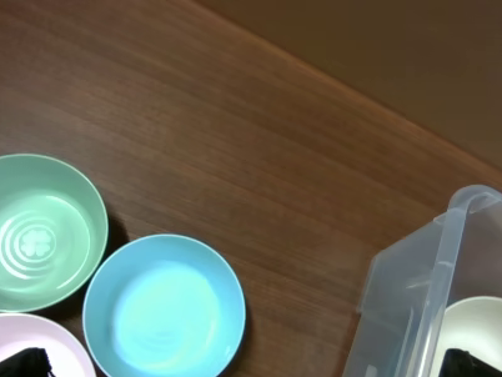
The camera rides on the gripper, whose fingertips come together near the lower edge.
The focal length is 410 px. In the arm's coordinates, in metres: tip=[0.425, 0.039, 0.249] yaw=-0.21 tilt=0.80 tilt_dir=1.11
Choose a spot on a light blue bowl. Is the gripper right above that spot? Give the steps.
Light blue bowl: pixel (164, 312)
Where the gripper would land: (169, 359)
Gap right in the image ≈ -0.007 m
Gap up in the image ≈ 0.038 m
Image right, in the arm's axes = (cos(yaw), sin(yaw)) = (cos(-0.21), sin(-0.21)) = (0.978, -0.208)
Image up, in the arm's axes = (-sin(yaw), cos(yaw)) = (0.208, 0.978)
Move = gap right * image right + gap up * image up = -0.007 * (0.978, -0.208) + 0.038 * (0.208, 0.978) = (0.001, 0.039) m
Goal = tip + move = (0.425, 0.039) + (0.001, 0.039) = (0.426, 0.078) m
Length of the move = sqrt(0.001^2 + 0.039^2) = 0.039 m
Lined up (within 0.02 m)? 0.039 >= 0.02, so no
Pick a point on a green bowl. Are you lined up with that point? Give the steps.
Green bowl: pixel (16, 232)
Where the gripper would land: (169, 359)
Gap right in the image ≈ -0.132 m
Gap up in the image ≈ 0.100 m
Image right, in the arm's axes = (cos(yaw), sin(yaw)) = (cos(-0.21), sin(-0.21)) = (0.978, -0.208)
Image up, in the arm's axes = (-sin(yaw), cos(yaw)) = (0.208, 0.978)
Move = gap right * image right + gap up * image up = -0.132 * (0.978, -0.208) + 0.100 * (0.208, 0.978) = (-0.108, 0.125) m
Goal = tip + move = (0.425, 0.039) + (-0.108, 0.125) = (0.317, 0.164) m
Length of the move = sqrt((-0.108)^2 + 0.125^2) = 0.165 m
Lined up (within 0.02 m)? 0.165 >= 0.02, so no
